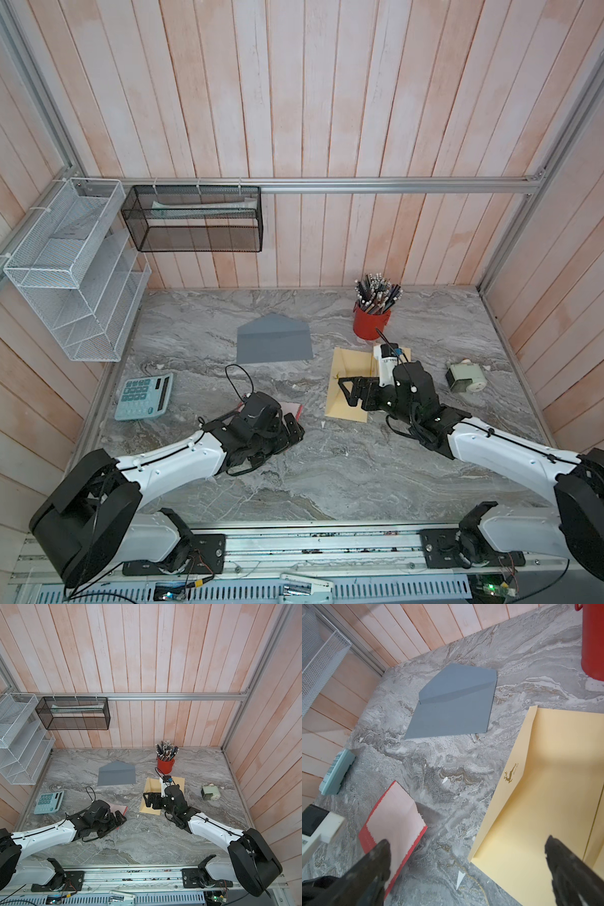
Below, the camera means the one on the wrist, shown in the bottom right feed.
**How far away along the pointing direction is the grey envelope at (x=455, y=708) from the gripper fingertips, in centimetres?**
about 30.0 cm

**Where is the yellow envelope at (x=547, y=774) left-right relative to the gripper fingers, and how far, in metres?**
0.095 m right

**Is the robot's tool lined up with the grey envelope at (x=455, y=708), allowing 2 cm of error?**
no

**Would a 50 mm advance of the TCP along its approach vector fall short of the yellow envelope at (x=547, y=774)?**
yes

